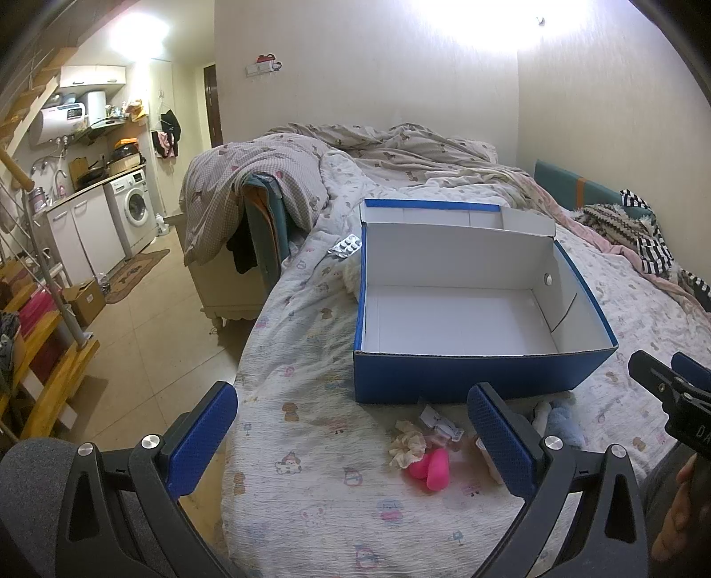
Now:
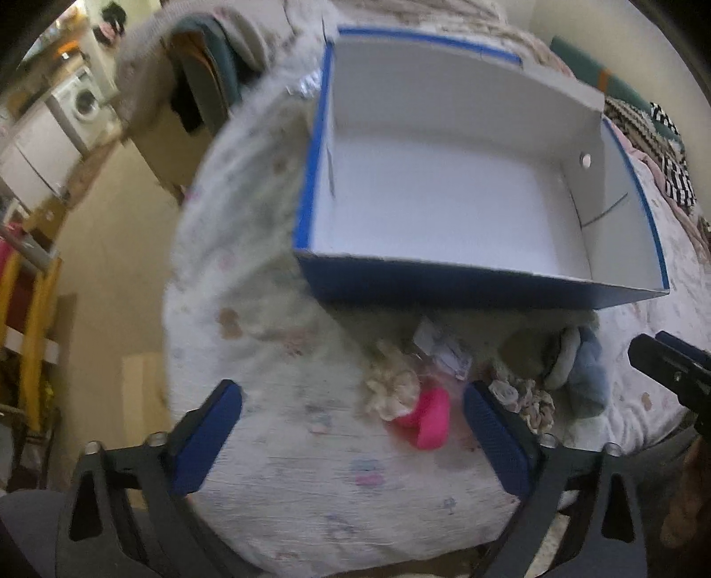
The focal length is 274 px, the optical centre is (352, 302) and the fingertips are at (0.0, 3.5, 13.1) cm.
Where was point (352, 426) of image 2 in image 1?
[378, 479]
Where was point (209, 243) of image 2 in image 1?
[275, 359]
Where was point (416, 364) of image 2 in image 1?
[423, 431]
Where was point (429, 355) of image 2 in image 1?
[431, 427]
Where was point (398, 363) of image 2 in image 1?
[410, 430]
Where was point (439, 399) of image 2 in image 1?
[440, 452]
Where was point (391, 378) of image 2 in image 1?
[406, 440]
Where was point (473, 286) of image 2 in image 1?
[466, 376]
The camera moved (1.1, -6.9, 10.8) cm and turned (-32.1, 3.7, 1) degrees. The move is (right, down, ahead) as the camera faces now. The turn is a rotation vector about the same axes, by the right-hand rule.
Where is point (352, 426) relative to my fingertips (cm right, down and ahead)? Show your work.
Match in image 1: (378, 479)
Lens distortion: too large to triangulate
Depth by eye ≈ 19.6 cm
Right of the camera ≈ 0.0 cm
Down from the camera ≈ 9.5 cm
From the fingertips = (right, down, depth) - fingertips = (0.0, 9.5, 19.6) - (0.0, 3.5, 13.1) = (0.0, 6.0, 6.5) cm
Between the fingers? no
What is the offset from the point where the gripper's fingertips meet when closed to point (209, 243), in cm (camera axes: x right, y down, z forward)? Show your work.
Match in image 1: (275, 359)
Lens distortion: too large to triangulate
Depth by eye ≈ 25.7 cm
Right of the camera ≈ -15.1 cm
Down from the camera ≈ -6.2 cm
From the fingertips = (right, down, depth) - fingertips = (-15.1, -6.2, 25.7) - (0.0, 3.5, 13.1) = (-15.1, -9.7, 12.6) cm
Between the fingers? no
